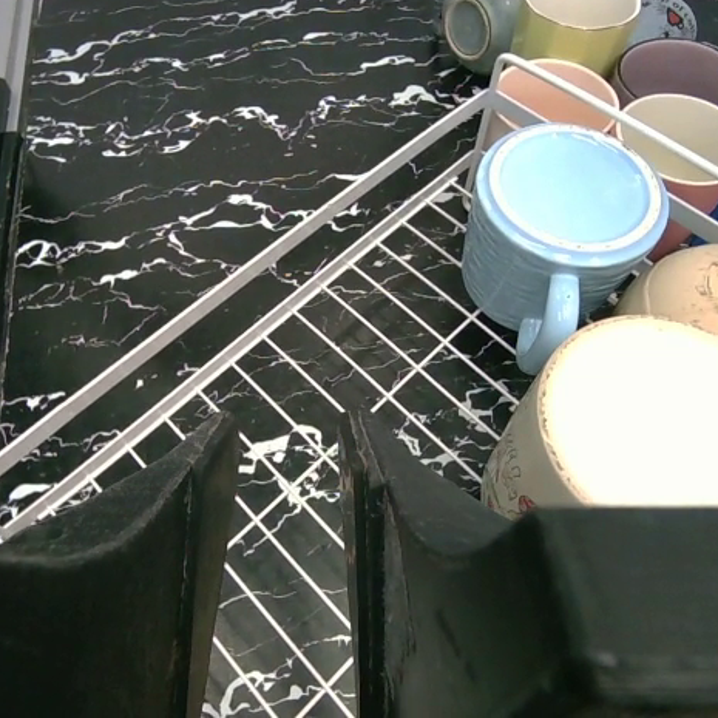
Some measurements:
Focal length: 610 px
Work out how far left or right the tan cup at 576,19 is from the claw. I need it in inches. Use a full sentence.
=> The lateral offset of the tan cup at 576,19 from the gripper fingertips is 7.9 inches to the right.
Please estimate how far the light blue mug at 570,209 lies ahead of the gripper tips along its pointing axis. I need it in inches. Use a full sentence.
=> The light blue mug at 570,209 lies ahead of the gripper tips, along the gripper axis, by 6.9 inches.
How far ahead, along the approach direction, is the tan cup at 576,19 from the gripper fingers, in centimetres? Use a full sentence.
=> Depth-wise, along the approach, the tan cup at 576,19 lies in front of the fingers by 38.5 centimetres.
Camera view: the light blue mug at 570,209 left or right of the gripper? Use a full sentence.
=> To grasp the light blue mug at 570,209, the jaws have to slide right.
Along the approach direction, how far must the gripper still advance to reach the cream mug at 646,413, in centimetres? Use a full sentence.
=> Along where the gripper points, the separation between its tips and the cream mug at 646,413 is 4.5 centimetres.
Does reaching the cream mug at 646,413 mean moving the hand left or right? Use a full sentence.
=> The cream mug at 646,413 lies to the gripper's right.
